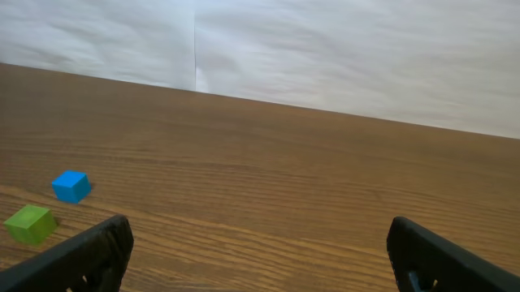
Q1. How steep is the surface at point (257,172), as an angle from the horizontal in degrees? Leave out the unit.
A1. 0

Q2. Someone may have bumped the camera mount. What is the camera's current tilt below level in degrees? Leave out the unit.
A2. 32

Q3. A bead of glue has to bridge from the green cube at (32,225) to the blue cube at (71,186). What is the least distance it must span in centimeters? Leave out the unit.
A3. 3.6

